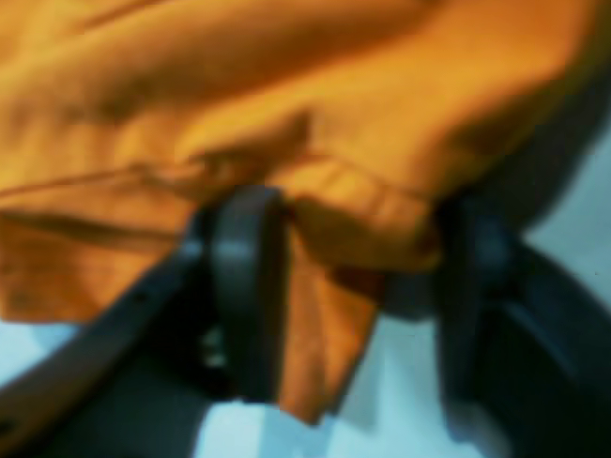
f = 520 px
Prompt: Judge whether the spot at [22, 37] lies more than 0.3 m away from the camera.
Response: no

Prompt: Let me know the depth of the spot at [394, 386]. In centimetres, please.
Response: The estimated depth of the spot at [394, 386] from the camera is 12.0 cm.

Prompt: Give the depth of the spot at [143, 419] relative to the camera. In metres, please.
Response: The spot at [143, 419] is at a depth of 0.077 m.

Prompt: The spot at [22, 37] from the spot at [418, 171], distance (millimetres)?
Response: From the spot at [22, 37] to the spot at [418, 171] it is 132 mm.

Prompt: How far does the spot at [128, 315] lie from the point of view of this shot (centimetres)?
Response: Measured from the camera, the spot at [128, 315] is 8.1 cm away.

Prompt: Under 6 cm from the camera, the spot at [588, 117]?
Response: no

